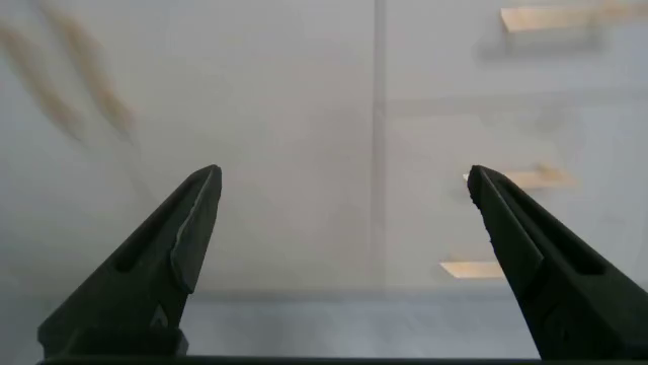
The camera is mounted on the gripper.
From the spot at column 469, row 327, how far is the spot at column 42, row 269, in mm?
About 949 millimeters.
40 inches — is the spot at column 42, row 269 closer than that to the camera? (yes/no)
Yes.
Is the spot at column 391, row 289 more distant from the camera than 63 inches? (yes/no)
No.
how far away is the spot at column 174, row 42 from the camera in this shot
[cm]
About 41.3 centimeters.
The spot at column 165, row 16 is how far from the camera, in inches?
About 15.5 inches.
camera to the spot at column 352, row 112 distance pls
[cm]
About 48.9 centimeters.
